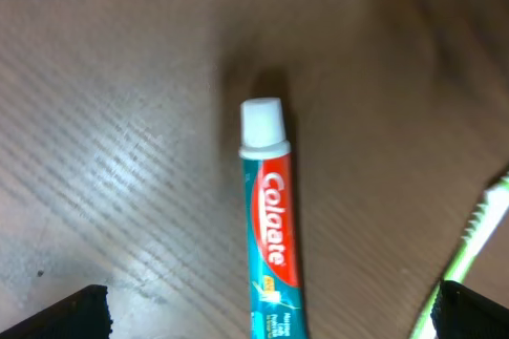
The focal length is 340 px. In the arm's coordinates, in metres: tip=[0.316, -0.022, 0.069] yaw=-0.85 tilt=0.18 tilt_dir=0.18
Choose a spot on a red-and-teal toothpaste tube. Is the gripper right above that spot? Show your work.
Red-and-teal toothpaste tube: at (271, 253)
Where the gripper would land: (250, 216)
Error right in the picture ~ 0.009 m
Error up in the picture ~ -0.019 m
Picture right, in the arm's axes = (cos(yaw), sin(yaw)) = (cos(-0.85), sin(-0.85)) = (0.660, -0.751)
Picture up, in the arm's axes = (-sin(yaw), cos(yaw)) = (0.751, 0.660)
Move = error right * picture right + error up * picture up = 0.009 * (0.660, -0.751) + (-0.019) * (0.751, 0.660) = (-0.008, -0.019) m
Target = tip + move = (0.316, -0.022) + (-0.008, -0.019) = (0.308, -0.041) m
Distance to move = sqrt((-0.008)**2 + (-0.019)**2) = 0.021 m
Lined up (within 0.02 m)? 0.021 >= 0.02, so no
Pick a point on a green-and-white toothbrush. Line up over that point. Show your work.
Green-and-white toothbrush: at (483, 228)
Where the gripper would land: (250, 216)
Error right in the picture ~ 0.124 m
Error up in the picture ~ -0.015 m
Picture right, in the arm's axes = (cos(yaw), sin(yaw)) = (cos(-0.85), sin(-0.85)) = (0.660, -0.751)
Picture up, in the arm's axes = (-sin(yaw), cos(yaw)) = (0.751, 0.660)
Move = error right * picture right + error up * picture up = 0.124 * (0.660, -0.751) + (-0.015) * (0.751, 0.660) = (0.071, -0.103) m
Target = tip + move = (0.316, -0.022) + (0.071, -0.103) = (0.387, -0.125) m
Distance to move = sqrt(0.071**2 + (-0.103)**2) = 0.125 m
Lined up before the move (within 0.02 m)? 0.125 >= 0.02, so no
